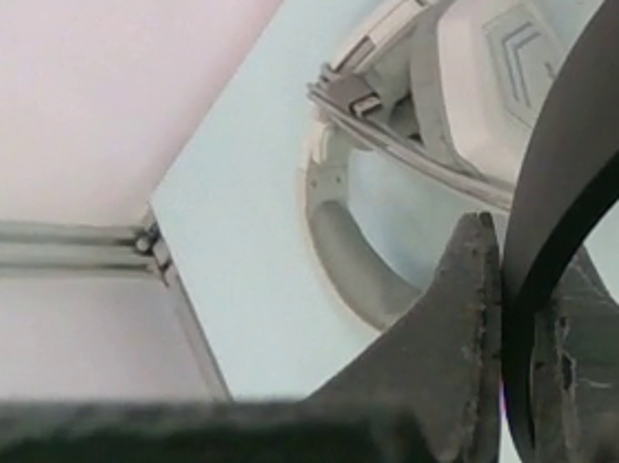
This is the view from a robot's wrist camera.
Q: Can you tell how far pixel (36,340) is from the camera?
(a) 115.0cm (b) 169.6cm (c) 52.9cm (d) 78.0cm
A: (d) 78.0cm
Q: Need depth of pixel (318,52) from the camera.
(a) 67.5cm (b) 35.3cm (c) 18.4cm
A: (a) 67.5cm
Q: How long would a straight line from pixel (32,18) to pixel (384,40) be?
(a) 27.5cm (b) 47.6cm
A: (a) 27.5cm
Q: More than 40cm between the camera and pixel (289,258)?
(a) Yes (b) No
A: (a) Yes
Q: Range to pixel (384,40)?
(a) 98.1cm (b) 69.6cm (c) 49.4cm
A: (c) 49.4cm
